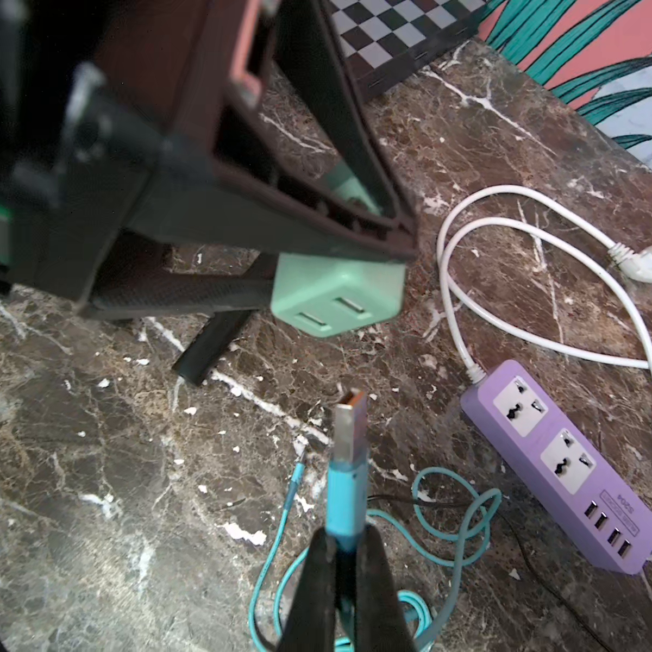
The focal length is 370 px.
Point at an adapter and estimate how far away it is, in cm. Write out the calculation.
Location: (575, 483)
Edges: (536, 496), (592, 446)
Apparent size = sqrt((592 - 536)^2 + (496 - 446)^2) = 75 px
True size: about 5.6 cm
Distance from the camera = focal length * true size / apparent size = 370 * 5.6 / 75 = 27.6 cm
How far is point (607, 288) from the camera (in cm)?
37.3
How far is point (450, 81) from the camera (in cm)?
44.4
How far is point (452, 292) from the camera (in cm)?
34.7
